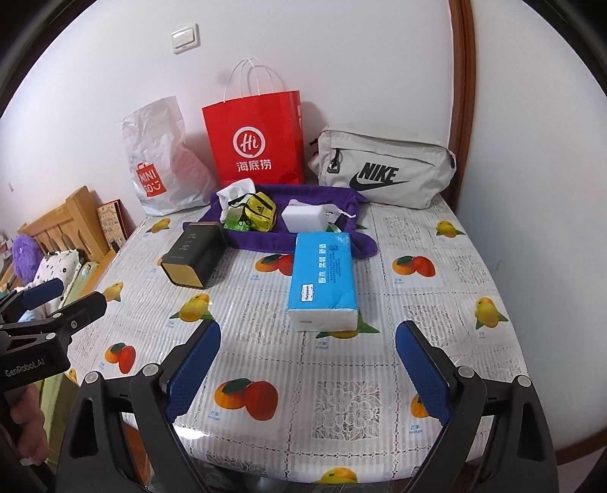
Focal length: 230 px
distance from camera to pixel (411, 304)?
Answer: Pixel (411, 304) sits about 338 mm away.
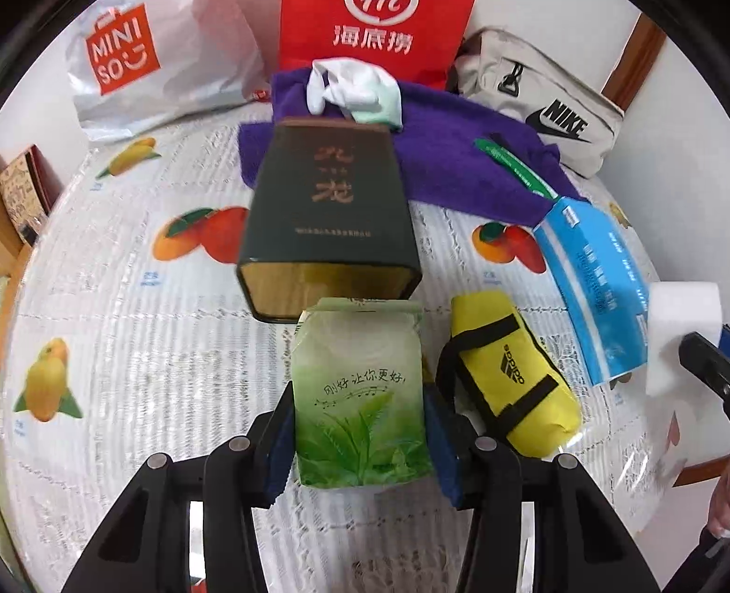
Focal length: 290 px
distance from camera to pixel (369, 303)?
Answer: Pixel (369, 303) sits about 115 mm away.
